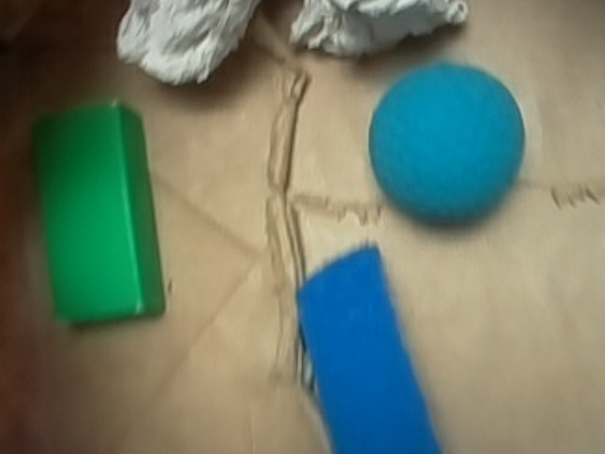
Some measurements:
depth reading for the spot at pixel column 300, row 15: 7.4 in
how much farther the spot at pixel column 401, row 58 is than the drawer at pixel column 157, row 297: drawer not visible
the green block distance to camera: 7.5 in
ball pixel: column 443, row 142
